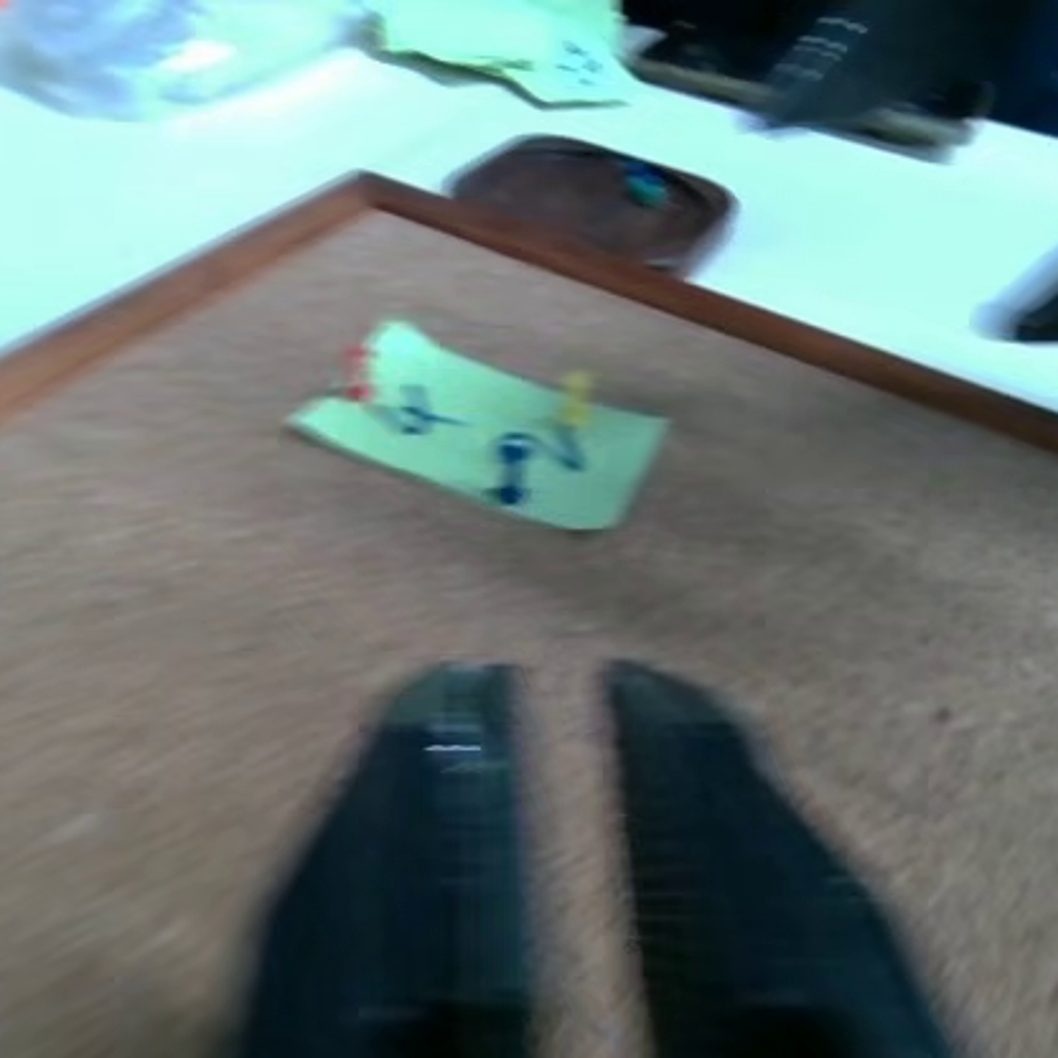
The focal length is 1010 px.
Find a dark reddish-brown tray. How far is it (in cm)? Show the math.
Position in the image: (593, 197)
Edges: (474, 163), (720, 238)
Size in pixels = √((720 − 474)² + (238 − 163)²) = 257 px
True size ≈ 9.4 cm
Depth = focal length × true size ÷ size in pixels = 1010 × 9.4 ÷ 257 = 36.9 cm
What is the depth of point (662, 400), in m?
0.263
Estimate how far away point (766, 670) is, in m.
0.195
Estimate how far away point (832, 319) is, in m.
0.324
